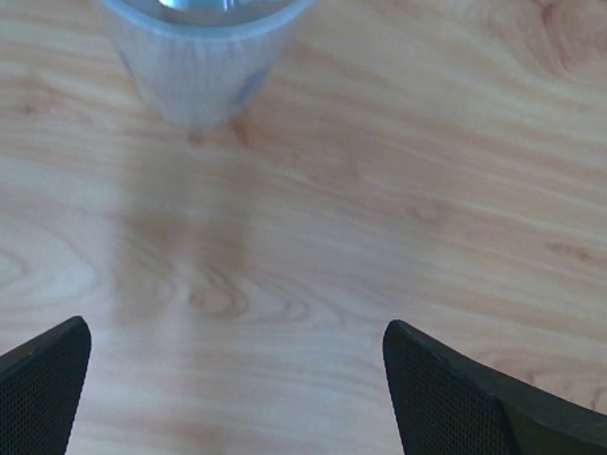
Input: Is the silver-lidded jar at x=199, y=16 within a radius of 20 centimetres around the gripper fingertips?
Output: yes
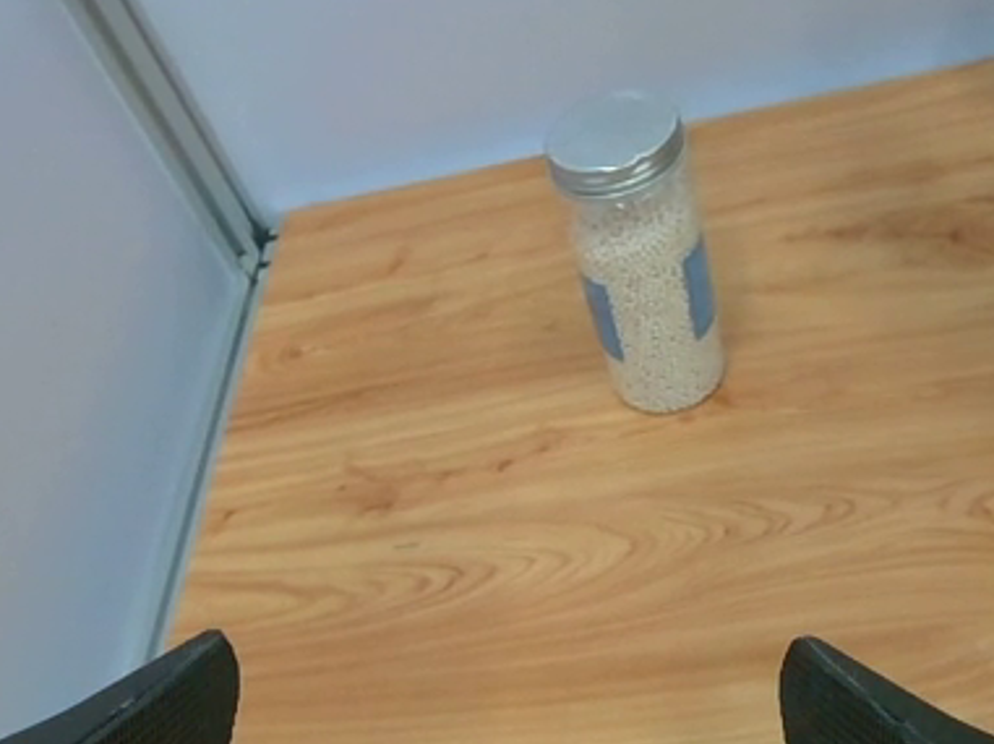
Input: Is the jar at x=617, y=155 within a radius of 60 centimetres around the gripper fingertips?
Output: yes
